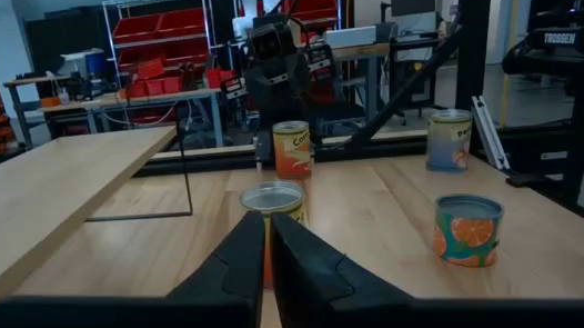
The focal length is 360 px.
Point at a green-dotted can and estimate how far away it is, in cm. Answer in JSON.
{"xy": [467, 217], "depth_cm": 37.3}
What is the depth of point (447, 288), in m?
0.358
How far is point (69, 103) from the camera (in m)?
3.017
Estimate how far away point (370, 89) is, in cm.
250.4
